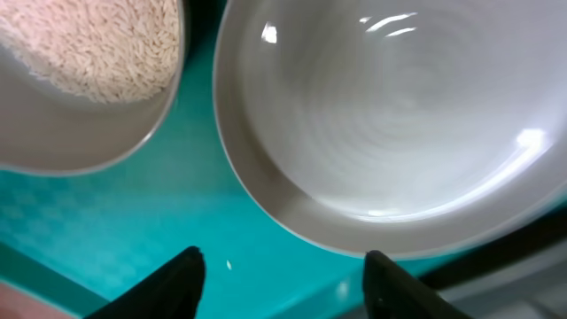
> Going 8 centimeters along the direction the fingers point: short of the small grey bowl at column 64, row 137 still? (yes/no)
no
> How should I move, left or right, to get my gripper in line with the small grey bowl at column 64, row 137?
left
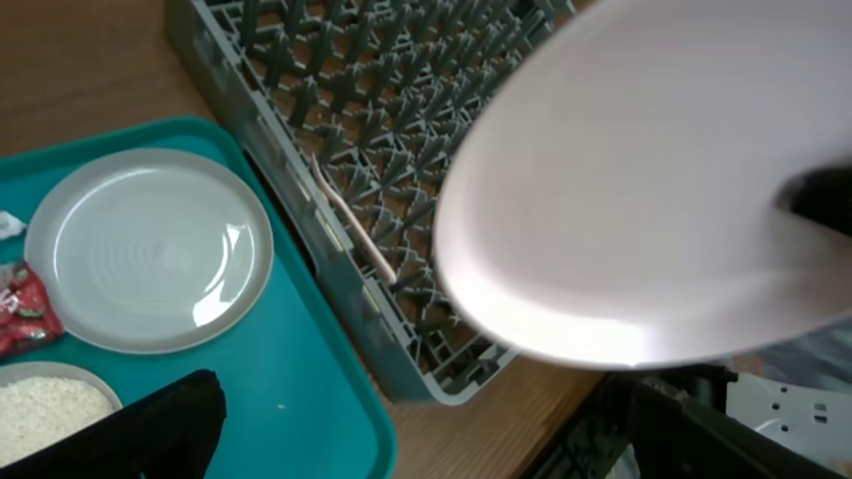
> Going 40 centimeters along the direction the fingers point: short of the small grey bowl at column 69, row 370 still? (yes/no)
no
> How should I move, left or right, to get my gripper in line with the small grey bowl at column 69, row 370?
left
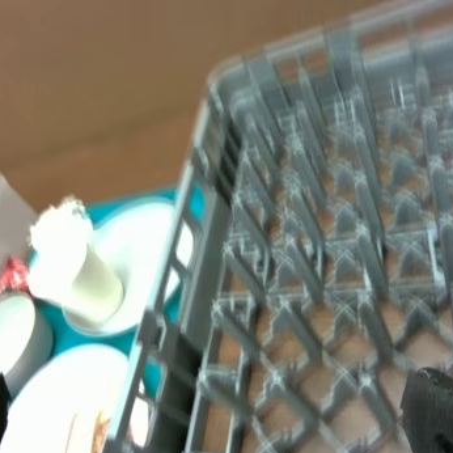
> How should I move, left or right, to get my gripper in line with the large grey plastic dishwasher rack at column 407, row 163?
right
